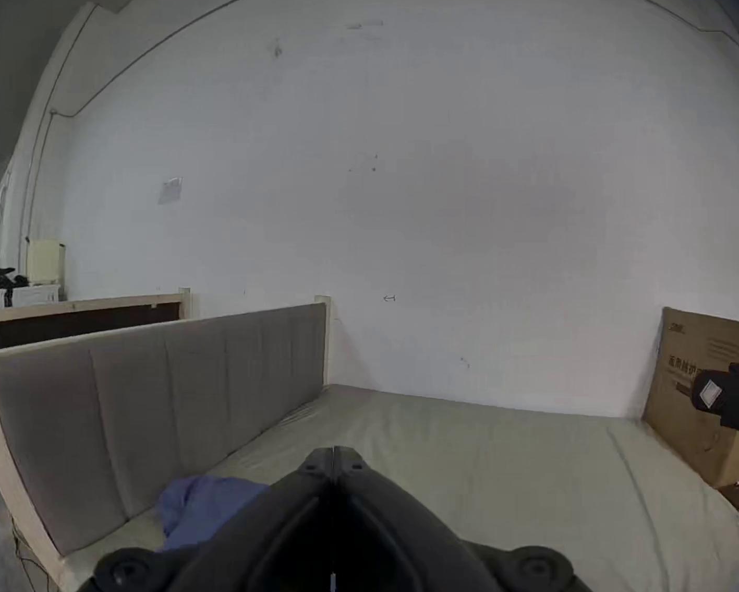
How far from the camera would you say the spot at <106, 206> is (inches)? 69in
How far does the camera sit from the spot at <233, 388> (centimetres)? 64cm
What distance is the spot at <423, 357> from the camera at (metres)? 1.18m
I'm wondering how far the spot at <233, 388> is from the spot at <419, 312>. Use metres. 0.77m
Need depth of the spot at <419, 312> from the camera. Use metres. 1.18m
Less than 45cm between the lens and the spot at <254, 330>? No
